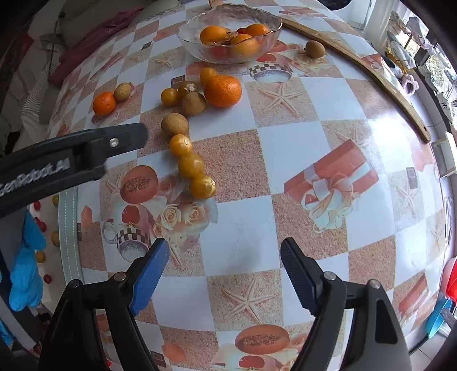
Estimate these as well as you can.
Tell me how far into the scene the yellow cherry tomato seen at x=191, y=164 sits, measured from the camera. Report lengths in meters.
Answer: 0.143 meters.
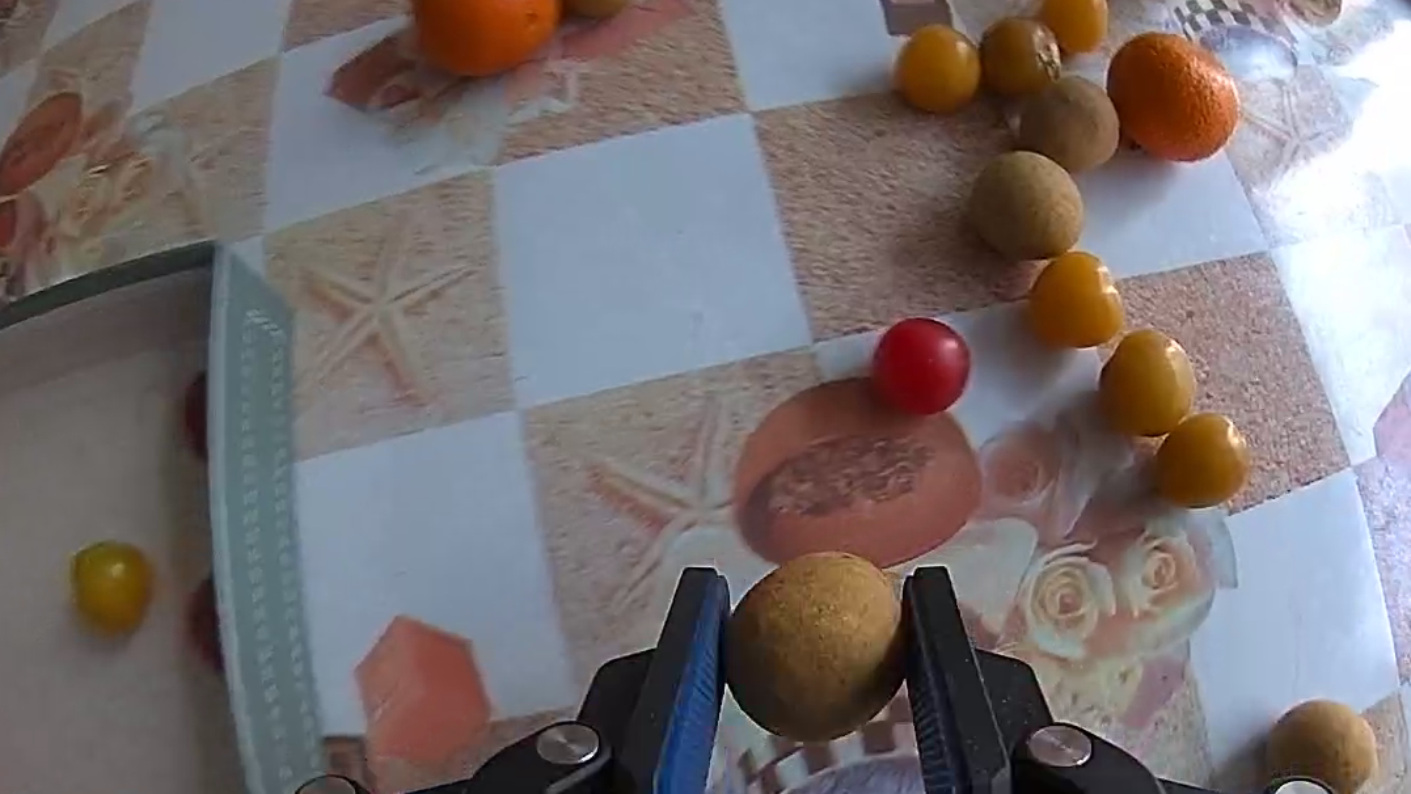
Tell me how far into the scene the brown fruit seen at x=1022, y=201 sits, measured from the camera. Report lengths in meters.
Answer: 0.171 meters.
